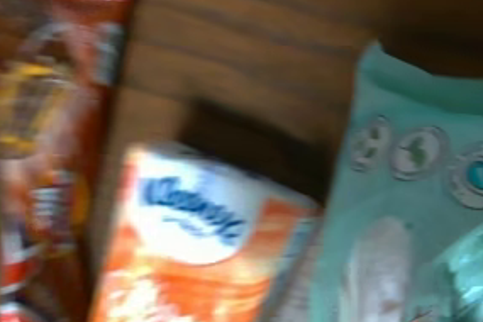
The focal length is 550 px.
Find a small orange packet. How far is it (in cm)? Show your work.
Location: (210, 233)
Opposite edges: (108, 251), (260, 321)
Span in the image = √((260 − 108)² + (321 − 251)²) = 167 px
Real span ≈ 4.6 cm
Depth = focal length × real span / span in the image = 550 × 4.6 / 167 = 15.1 cm
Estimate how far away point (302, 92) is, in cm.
16.3
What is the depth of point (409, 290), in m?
0.12
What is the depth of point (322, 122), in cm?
16.2
